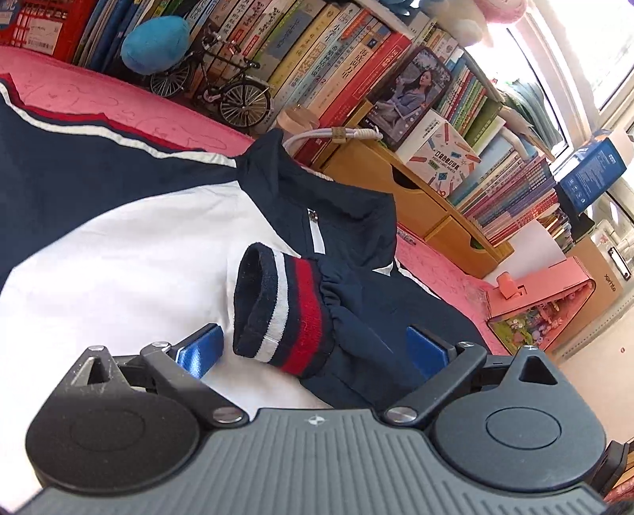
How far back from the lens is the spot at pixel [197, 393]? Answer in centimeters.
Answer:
Maybe 6.7 centimetres.
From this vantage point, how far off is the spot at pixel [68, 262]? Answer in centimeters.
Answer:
11.1 centimetres, roughly.
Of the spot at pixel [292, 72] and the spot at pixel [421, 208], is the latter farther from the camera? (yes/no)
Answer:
Yes
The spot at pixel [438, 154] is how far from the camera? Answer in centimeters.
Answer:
Roughly 39.7 centimetres.
